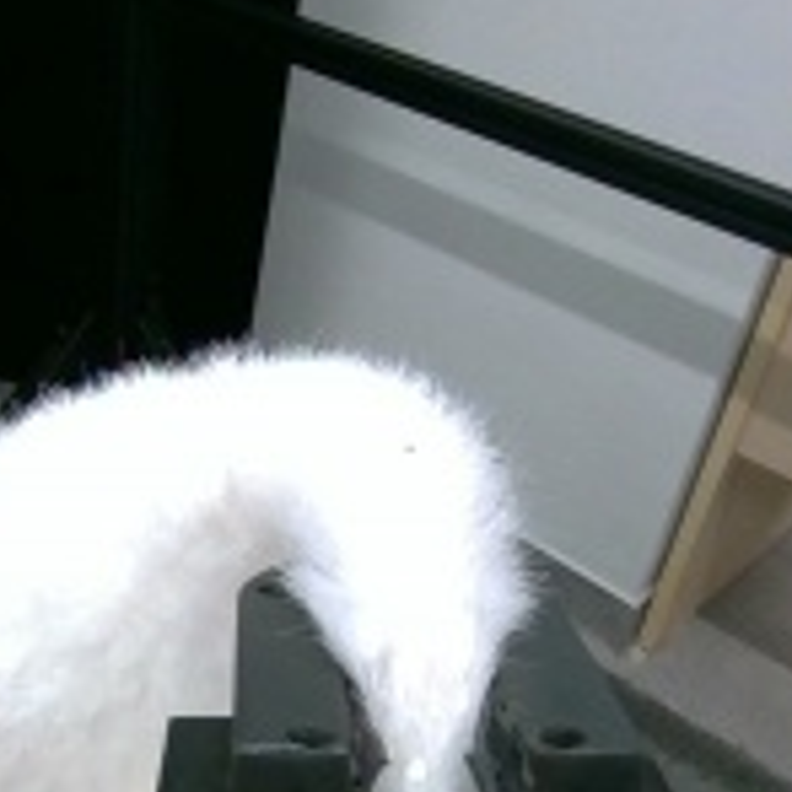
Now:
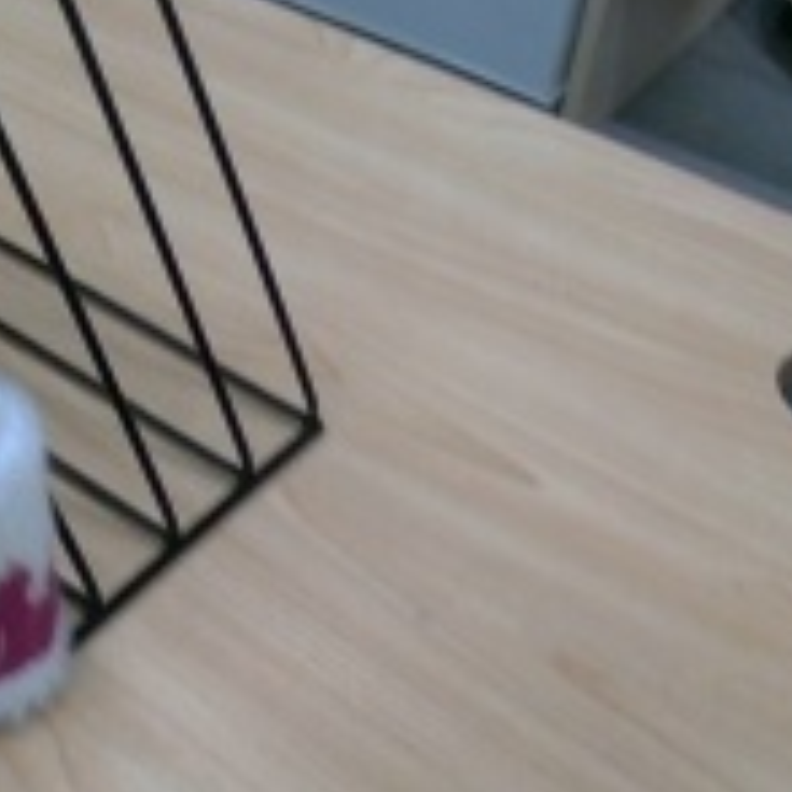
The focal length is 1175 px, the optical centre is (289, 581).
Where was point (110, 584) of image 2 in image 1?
out of view
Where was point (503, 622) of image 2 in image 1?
out of view
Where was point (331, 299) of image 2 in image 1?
out of view
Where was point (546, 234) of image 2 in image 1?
out of view
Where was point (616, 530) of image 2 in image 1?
out of view
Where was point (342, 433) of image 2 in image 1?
out of view
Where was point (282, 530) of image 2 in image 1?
out of view
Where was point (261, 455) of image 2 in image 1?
out of view
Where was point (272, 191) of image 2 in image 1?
out of view
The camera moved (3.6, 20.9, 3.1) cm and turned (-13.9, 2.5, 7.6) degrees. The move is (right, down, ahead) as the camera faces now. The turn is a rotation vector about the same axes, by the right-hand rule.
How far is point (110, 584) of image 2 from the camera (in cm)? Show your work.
Same point in image 1: out of view, so can't triangulate
Estimated depth ≈ 31.8 cm
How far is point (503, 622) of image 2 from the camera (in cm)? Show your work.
Same point in image 1: out of view, so can't triangulate
Estimated depth ≈ 31.7 cm
